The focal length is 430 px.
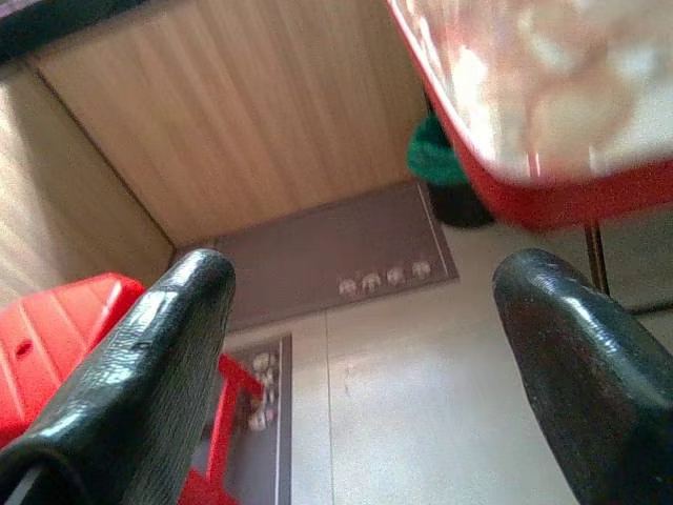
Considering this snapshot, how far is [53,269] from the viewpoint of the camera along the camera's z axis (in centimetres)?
98.8

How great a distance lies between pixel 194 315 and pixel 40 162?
119.8 cm

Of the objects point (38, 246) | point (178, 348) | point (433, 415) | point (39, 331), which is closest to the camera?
point (178, 348)

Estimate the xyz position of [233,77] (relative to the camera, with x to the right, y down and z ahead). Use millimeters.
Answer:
(-270, -443, 1075)

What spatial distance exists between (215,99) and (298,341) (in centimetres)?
66.4

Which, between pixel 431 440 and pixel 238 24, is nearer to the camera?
pixel 431 440

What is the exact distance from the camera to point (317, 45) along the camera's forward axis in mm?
1025

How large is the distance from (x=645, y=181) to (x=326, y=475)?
0.778 metres

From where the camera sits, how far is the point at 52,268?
98.5 cm

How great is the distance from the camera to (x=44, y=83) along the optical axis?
108.1cm

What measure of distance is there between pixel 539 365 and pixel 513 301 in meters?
0.016

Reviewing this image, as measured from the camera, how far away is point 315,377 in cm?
88.9

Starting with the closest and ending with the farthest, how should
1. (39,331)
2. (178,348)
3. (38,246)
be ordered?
(178,348), (39,331), (38,246)

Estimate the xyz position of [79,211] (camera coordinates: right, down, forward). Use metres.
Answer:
(-0.679, -0.104, 1.101)

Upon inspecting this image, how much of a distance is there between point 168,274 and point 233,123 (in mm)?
1159

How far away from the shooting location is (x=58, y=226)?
1.028 meters

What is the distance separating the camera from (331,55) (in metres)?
1.041

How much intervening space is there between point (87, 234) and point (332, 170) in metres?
0.685

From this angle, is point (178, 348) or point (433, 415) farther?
point (433, 415)

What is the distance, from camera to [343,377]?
873 mm

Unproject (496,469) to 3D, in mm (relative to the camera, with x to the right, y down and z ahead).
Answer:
(256, 356, 693)

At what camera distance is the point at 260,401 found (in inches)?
34.88

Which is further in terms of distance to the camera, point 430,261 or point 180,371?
point 430,261
